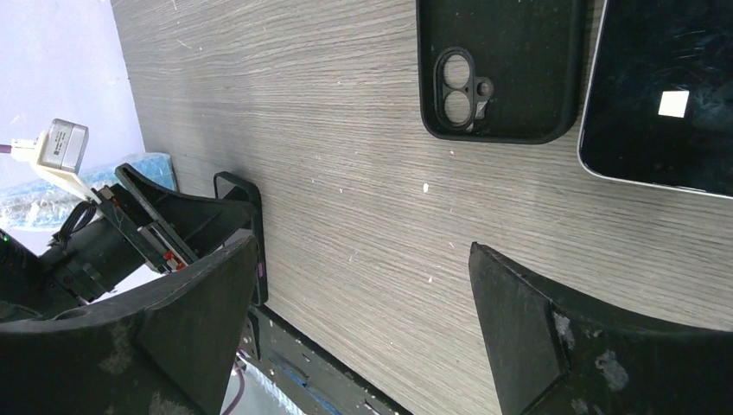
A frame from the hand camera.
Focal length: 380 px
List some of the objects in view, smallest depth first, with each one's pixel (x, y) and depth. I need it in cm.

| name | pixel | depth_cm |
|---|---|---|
| black smartphone | [658, 111] | 13.2 |
| black phone case | [525, 57] | 16.3 |

